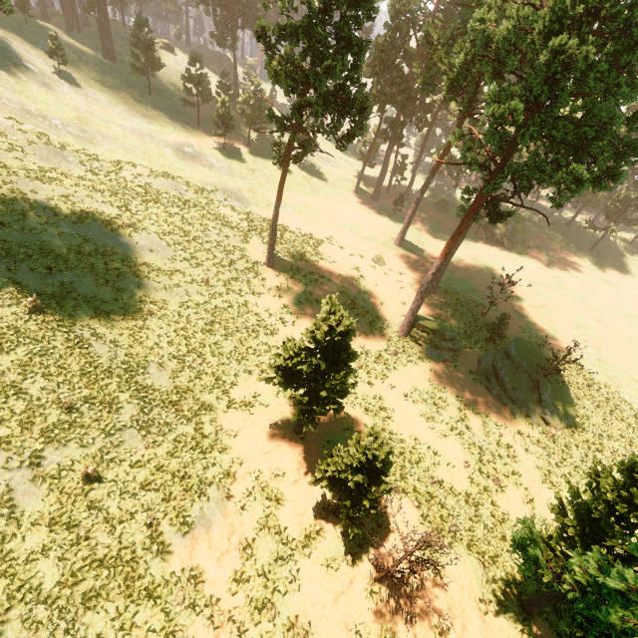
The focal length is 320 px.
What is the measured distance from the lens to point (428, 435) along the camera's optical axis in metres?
20.4

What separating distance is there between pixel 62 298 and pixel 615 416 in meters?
41.3

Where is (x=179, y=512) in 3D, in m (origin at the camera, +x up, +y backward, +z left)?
(-8.00, -13.16, 5.74)

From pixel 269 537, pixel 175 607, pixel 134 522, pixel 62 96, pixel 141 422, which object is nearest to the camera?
pixel 175 607

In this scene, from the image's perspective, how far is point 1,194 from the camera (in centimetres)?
2036

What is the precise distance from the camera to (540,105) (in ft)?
59.6

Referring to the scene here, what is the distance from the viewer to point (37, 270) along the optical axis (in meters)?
18.7

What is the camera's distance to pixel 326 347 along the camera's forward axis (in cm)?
1531

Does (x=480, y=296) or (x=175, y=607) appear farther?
(x=480, y=296)

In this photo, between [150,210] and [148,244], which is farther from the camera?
[150,210]

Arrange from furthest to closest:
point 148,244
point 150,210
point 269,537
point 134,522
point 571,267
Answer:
point 571,267 > point 150,210 > point 148,244 > point 269,537 > point 134,522

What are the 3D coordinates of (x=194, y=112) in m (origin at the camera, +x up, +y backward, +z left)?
(33.15, -51.12, 19.89)

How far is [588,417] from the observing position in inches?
1011

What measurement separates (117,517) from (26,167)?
26.5 m

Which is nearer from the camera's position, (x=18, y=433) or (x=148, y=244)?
(x=18, y=433)

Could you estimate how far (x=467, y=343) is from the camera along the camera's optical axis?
1171 inches

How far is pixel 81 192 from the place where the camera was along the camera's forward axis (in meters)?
25.1

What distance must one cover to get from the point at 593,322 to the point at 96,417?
163ft

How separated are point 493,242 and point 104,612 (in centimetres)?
5991

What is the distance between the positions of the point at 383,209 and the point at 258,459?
44827 mm

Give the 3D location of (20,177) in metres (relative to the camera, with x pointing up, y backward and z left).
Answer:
(9.93, -22.45, 21.01)

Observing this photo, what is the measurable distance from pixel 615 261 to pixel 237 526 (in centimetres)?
7165

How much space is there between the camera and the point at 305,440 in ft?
58.6
